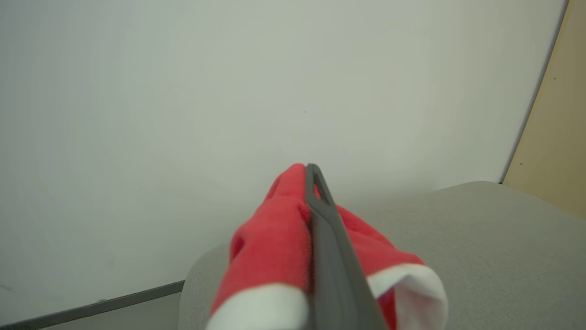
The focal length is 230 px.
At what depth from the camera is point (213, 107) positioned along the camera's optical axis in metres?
0.42

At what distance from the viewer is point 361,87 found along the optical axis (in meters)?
0.50

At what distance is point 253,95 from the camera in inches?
16.93

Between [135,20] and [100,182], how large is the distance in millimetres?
286

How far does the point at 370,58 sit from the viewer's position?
0.48 m

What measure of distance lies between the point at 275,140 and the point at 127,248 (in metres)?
0.40

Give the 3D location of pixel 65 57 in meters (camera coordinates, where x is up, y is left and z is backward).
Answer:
(0.159, 0.339, -0.320)

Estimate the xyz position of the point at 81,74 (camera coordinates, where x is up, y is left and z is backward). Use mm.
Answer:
(138, 326, -335)

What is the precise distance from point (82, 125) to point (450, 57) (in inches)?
31.00

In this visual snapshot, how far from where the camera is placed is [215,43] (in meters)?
0.37

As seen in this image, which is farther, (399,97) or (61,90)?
(399,97)

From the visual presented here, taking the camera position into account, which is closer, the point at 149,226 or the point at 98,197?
the point at 98,197

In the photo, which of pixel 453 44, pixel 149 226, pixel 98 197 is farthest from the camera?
pixel 453 44

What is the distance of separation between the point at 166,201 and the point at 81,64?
0.906ft

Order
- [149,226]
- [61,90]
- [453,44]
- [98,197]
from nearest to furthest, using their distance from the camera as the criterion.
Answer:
[61,90], [98,197], [149,226], [453,44]

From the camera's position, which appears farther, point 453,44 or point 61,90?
point 453,44

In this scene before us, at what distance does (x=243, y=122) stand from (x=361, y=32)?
0.971 ft

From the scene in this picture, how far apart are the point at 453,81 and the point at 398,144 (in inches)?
8.33

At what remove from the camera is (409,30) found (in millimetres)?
482

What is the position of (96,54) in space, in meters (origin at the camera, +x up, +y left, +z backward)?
(0.165, 0.298, -0.330)

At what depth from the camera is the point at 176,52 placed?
0.36 metres

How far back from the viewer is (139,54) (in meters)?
0.35

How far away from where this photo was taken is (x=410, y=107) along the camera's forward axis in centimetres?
57.3
